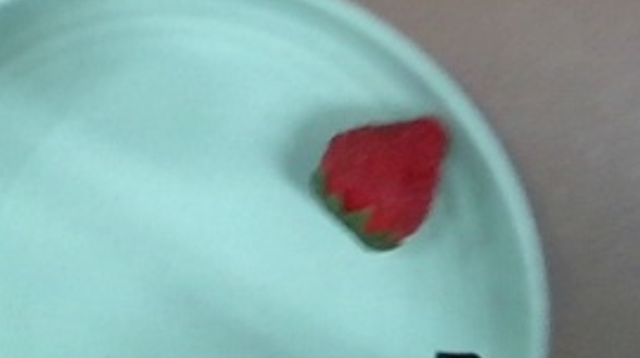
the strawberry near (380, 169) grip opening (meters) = 0.029
